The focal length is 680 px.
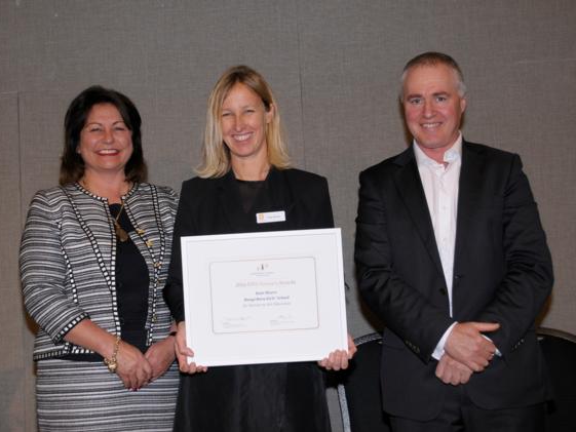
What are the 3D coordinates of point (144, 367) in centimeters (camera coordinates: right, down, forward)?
(-58, 61, 274)

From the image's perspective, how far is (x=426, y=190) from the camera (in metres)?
2.71

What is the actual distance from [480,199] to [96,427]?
70.2 inches

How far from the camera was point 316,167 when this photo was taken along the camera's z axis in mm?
3991

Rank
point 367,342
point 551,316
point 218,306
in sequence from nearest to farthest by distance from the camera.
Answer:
1. point 218,306
2. point 367,342
3. point 551,316

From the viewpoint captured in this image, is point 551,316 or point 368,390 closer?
point 368,390

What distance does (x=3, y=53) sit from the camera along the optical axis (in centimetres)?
413

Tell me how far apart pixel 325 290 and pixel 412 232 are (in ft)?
1.34

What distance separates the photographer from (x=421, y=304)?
96.8 inches

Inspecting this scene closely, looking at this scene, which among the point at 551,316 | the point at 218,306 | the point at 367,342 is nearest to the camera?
the point at 218,306

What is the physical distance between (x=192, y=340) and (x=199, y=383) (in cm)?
24

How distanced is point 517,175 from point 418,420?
1.00 m

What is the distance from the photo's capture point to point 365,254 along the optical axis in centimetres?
265

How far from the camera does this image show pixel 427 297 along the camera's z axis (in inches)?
100

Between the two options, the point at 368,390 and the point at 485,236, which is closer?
the point at 485,236

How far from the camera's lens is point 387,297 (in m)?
2.52

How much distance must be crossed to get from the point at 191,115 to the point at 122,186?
3.33 ft

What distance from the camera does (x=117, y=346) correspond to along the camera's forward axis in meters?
2.72

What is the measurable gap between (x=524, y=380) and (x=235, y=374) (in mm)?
1065

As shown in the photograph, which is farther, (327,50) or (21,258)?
(327,50)

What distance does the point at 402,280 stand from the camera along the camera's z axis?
2.56m

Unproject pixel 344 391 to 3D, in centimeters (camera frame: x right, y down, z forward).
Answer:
(25, 77, 300)

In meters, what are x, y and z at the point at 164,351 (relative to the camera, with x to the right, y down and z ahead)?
(-0.51, 0.56, 2.82)
